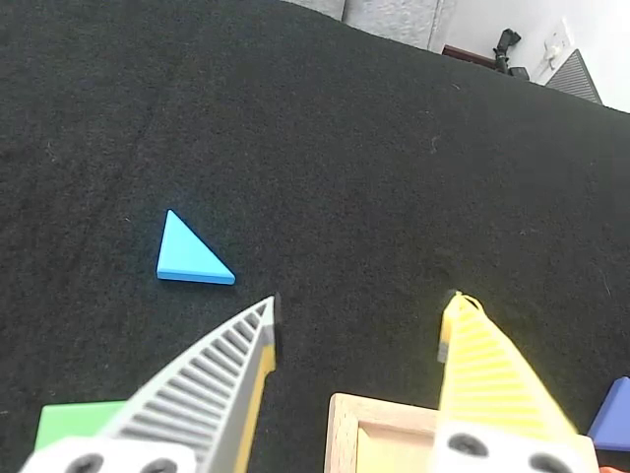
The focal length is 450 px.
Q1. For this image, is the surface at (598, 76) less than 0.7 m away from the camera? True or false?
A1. False

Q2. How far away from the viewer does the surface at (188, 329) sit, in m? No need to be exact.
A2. 0.19 m, roughly.

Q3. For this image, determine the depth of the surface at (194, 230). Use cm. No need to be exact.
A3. That's 22 cm.

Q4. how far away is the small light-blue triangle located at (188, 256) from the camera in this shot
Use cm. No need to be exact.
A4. Somewhere near 20 cm.

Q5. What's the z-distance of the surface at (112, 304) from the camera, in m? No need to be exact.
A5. The depth is 0.19 m.

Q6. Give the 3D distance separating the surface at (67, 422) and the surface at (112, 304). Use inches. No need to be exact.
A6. I'd say 2 in.

